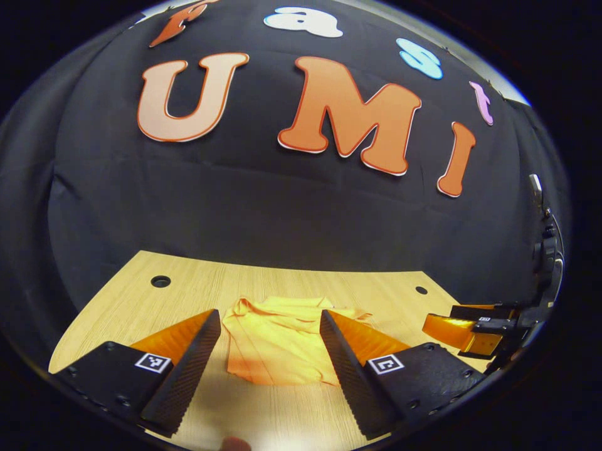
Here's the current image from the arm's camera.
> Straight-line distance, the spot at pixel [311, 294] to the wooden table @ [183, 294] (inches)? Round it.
Just about 13 inches.
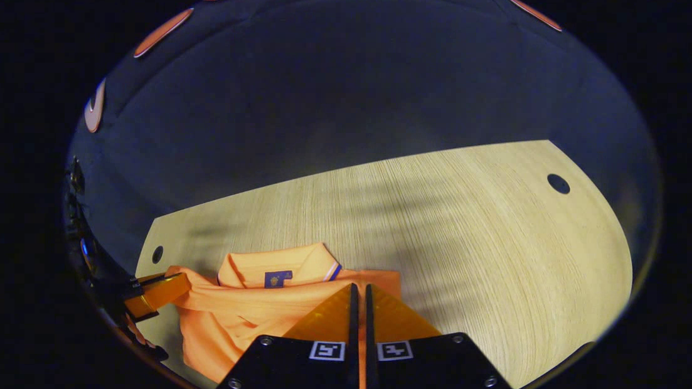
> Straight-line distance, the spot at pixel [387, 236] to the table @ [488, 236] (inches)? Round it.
Just about 5 inches.
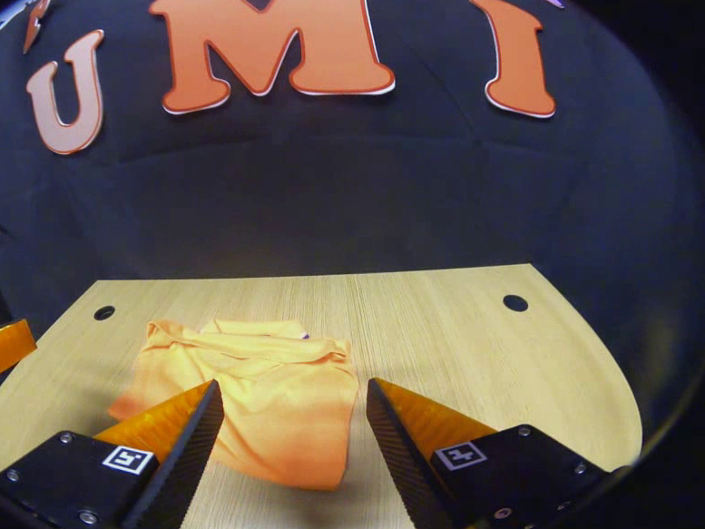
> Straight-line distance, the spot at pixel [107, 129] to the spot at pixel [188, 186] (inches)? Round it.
Just about 8 inches.
